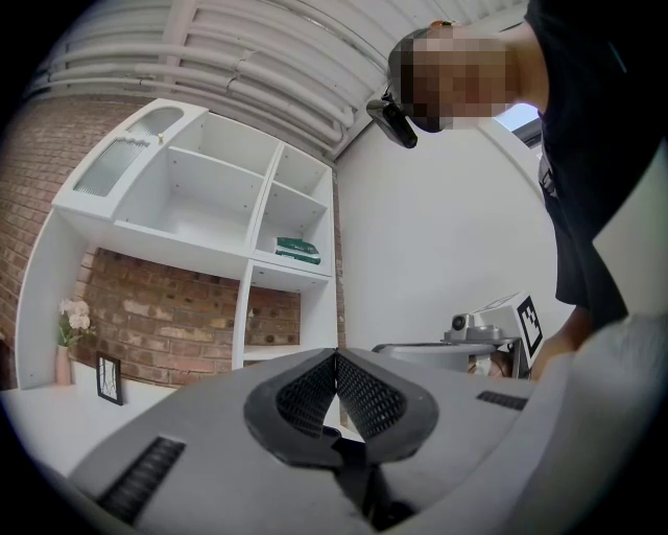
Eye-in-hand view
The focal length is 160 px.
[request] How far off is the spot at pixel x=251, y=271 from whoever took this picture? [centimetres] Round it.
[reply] 41 centimetres
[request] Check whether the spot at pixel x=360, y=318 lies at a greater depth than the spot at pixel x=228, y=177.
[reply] yes
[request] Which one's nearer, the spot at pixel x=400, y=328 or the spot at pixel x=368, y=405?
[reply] the spot at pixel x=368, y=405
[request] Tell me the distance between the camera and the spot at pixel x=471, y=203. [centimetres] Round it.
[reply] 52 centimetres
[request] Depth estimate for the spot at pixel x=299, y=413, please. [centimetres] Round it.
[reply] 6 centimetres
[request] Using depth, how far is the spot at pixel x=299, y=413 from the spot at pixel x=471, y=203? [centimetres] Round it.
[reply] 83 centimetres
